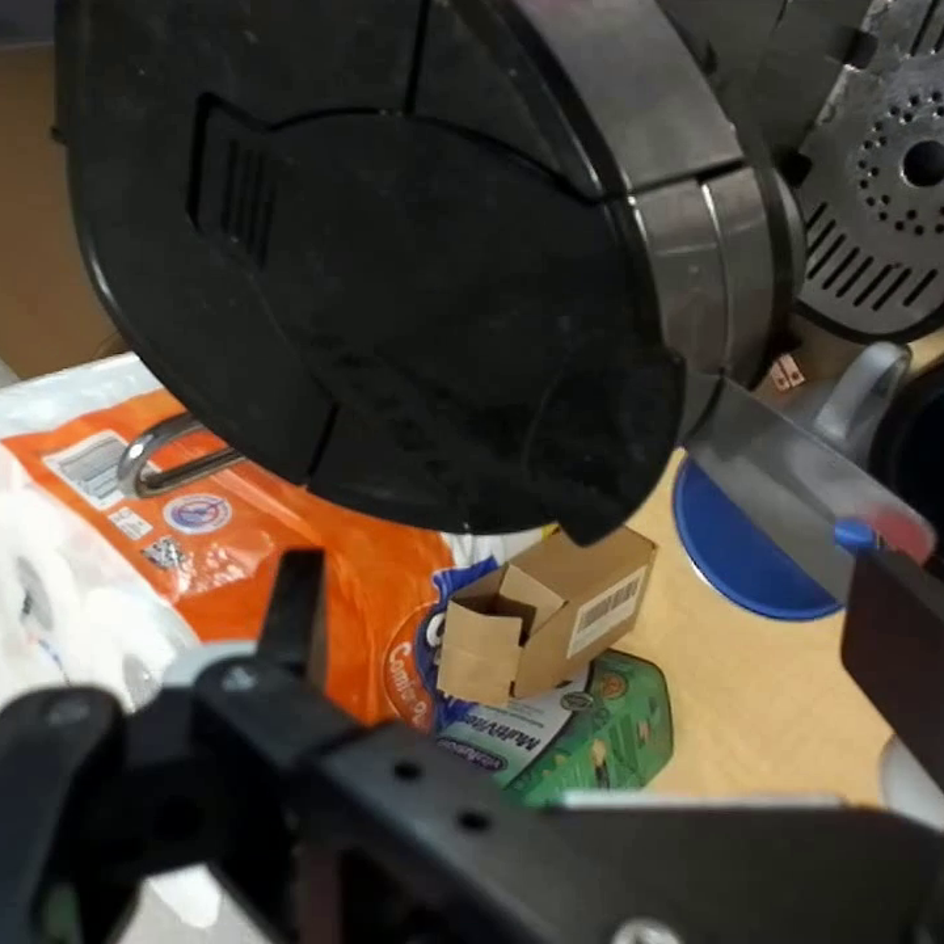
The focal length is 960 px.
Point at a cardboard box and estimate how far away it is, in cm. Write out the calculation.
Location: (543, 614)
Opposite edges: (438, 680), (655, 550)
Apparent size = √((655 - 438)² + (680 - 550)²) = 253 px
Real size ≈ 15.0 cm
Distance from the camera = focal length × real size / apparent size = 960 × 15.0 / 253 = 56.9 cm
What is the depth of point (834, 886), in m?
0.085
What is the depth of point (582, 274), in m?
0.175
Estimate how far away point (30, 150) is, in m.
0.937
